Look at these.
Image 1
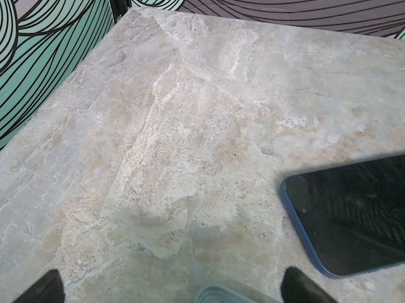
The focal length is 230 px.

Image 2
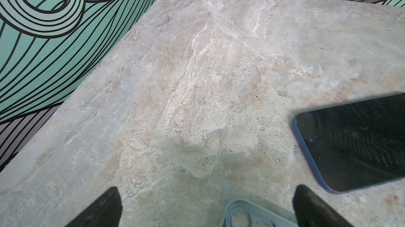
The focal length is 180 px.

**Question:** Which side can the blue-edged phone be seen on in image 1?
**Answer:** Right

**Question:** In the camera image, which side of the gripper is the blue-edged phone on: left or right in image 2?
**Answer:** Right

